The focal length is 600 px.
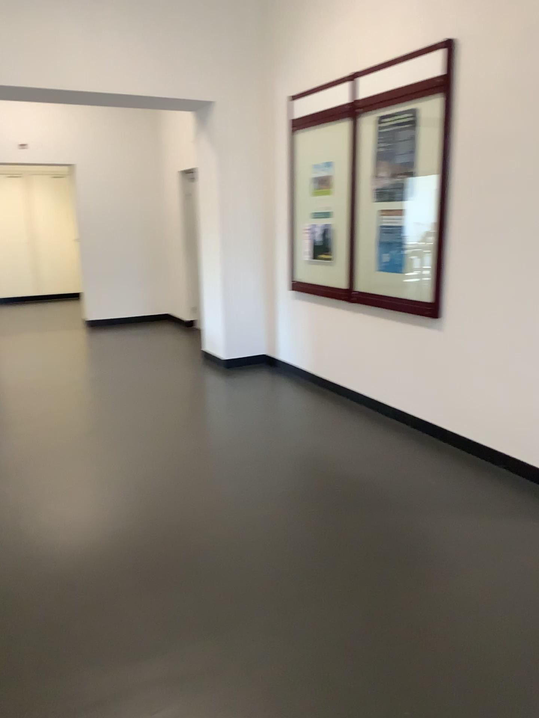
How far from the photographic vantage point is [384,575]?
2.43 m

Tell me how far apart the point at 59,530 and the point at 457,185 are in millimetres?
2843

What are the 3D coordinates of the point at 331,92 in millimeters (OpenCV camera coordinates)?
(447, -1949, 4391)

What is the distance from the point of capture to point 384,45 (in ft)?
12.7

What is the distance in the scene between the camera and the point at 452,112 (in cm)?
344

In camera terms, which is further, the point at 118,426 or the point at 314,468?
the point at 118,426

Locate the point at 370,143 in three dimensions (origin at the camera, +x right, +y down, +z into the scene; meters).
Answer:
(0.68, -1.47, 4.08)

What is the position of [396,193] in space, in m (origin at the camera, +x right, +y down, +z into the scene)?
(0.82, -1.08, 3.92)

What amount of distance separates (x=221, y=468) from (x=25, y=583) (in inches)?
51.4

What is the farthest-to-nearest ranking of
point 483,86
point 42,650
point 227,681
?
point 483,86 > point 42,650 > point 227,681

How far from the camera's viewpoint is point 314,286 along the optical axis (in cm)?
489

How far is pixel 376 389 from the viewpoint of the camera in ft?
14.4

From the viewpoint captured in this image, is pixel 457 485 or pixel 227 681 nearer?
pixel 227 681

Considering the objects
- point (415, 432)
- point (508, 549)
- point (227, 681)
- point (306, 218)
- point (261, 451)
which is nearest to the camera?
point (227, 681)

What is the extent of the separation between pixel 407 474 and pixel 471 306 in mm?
1045

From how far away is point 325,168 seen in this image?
457cm

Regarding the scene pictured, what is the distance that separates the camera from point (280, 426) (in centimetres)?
418

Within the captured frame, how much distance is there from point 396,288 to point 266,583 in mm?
2319

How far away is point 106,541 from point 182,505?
45 cm

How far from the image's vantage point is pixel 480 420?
352 centimetres

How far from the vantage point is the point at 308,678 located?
6.24 ft

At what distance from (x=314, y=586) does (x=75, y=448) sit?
6.74ft

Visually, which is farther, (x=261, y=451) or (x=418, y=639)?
(x=261, y=451)
